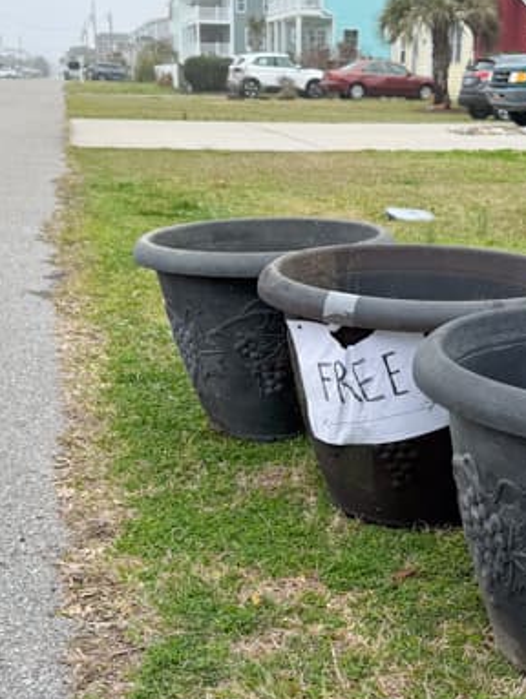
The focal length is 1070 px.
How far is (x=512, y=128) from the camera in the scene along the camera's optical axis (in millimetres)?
20618

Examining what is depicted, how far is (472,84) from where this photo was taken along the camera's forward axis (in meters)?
21.4

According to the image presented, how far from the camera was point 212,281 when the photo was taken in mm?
3490

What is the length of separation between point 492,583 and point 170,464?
168cm

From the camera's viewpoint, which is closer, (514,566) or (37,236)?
(514,566)

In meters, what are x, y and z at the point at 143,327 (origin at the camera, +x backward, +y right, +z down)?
(-5.56, -0.61, -0.10)

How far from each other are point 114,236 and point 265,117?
685 inches

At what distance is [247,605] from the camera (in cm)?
268

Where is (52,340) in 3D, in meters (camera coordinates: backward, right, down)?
(-5.46, -1.05, -0.04)

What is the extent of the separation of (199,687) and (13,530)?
3.60 feet

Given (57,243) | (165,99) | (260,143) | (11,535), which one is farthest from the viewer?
(165,99)

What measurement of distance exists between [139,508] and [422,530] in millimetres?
896

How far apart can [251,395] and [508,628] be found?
164 cm

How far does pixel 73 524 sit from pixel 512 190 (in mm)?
8635

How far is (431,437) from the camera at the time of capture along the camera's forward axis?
2848mm

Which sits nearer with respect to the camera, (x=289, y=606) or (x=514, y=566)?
(x=514, y=566)

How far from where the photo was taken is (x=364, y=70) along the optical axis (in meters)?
34.8

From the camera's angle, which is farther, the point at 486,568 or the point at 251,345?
the point at 251,345

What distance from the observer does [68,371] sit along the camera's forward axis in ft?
16.1

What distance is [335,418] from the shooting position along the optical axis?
2914 millimetres

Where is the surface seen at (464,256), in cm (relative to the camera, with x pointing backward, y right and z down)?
(-345, 64, -29)

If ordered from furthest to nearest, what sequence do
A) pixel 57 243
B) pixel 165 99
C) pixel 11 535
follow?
pixel 165 99
pixel 57 243
pixel 11 535

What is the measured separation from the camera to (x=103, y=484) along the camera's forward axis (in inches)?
140
